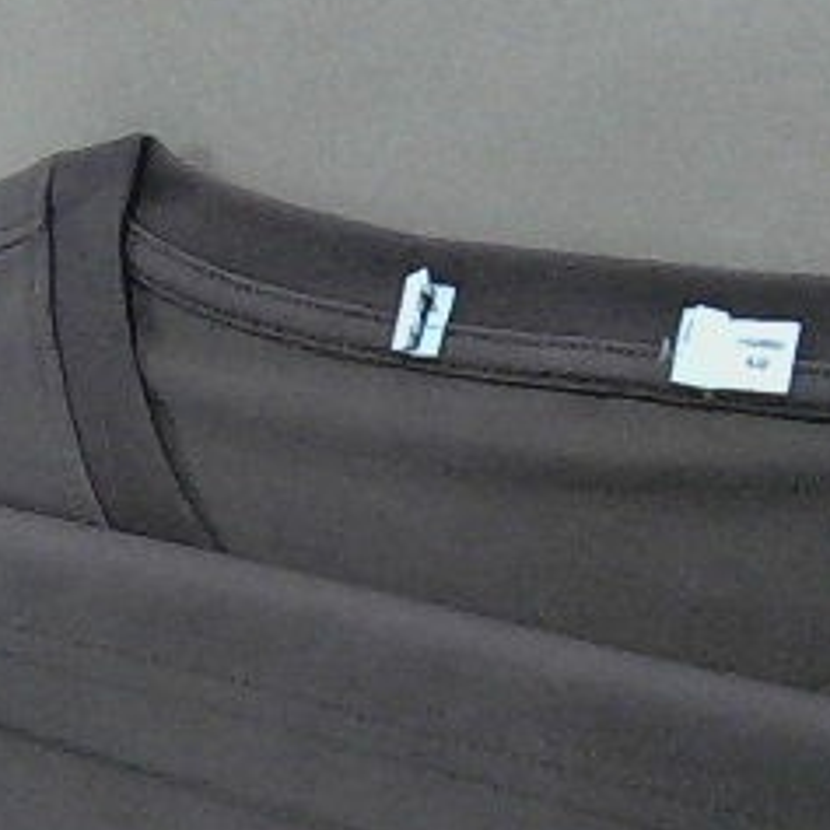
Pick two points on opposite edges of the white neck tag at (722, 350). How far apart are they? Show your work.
True size ≈ 2.0 cm
Edges: (673, 340), (793, 365)
Apparent size = sqrt((793 - 673)^2 + (365 - 340)^2) = 123 px
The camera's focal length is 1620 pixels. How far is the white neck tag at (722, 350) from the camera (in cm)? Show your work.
Distance = focal length * true size / apparent size = 1620 * 2.0 / 123 = 26.3 cm
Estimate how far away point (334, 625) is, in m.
0.29
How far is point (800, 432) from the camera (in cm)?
26.4
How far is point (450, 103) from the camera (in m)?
0.28
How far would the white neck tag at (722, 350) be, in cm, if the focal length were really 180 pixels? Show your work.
Distance = focal length * true size / apparent size = 180 * 2.0 / 123 = 2.9 cm
